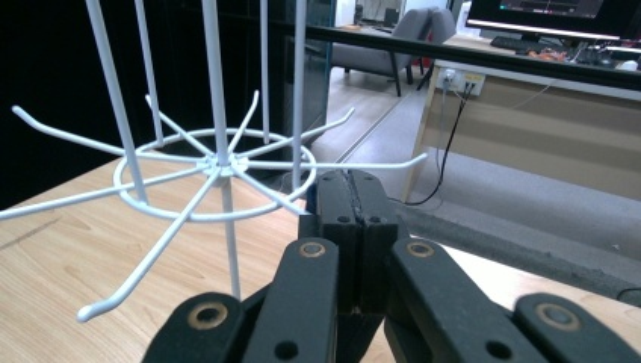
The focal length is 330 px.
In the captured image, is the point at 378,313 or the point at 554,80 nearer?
the point at 378,313

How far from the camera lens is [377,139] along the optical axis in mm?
2206

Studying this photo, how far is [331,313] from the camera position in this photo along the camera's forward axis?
54 mm

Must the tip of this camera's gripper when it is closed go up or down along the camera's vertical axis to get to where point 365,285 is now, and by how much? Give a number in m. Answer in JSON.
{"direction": "down", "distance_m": 0.019}

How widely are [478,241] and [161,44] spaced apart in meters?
1.520

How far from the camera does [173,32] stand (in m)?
1.225

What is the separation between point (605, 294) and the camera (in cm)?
122.3

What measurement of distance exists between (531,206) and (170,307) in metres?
1.830

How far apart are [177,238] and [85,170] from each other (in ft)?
3.310

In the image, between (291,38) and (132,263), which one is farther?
(291,38)

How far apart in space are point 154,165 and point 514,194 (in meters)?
1.807

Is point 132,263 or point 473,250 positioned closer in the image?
point 132,263

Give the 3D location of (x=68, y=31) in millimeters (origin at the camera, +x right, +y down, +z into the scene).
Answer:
(-766, -459, 996)

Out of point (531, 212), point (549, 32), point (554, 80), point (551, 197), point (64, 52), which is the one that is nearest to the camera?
point (64, 52)

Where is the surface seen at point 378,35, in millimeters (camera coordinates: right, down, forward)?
(173, -426, 960)

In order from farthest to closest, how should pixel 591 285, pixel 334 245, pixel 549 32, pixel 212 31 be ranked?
pixel 549 32 > pixel 591 285 > pixel 212 31 > pixel 334 245

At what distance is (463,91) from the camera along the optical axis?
1.242 meters

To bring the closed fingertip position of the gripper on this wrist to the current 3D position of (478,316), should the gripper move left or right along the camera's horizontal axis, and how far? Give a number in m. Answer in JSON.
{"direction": "right", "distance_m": 0.017}

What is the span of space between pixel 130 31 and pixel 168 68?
173 mm

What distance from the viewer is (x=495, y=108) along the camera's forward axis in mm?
1239

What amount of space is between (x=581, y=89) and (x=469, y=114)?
13.83 inches

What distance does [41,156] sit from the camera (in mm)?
1026

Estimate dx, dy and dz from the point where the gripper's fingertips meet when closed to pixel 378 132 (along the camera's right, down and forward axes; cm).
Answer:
(40.7, -35.0, 220.8)

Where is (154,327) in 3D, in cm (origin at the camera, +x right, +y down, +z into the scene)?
(-15.5, 13.8, 30.7)

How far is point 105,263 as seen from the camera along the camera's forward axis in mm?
367

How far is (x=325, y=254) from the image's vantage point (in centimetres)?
6.9

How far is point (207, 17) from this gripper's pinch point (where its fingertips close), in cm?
9.9
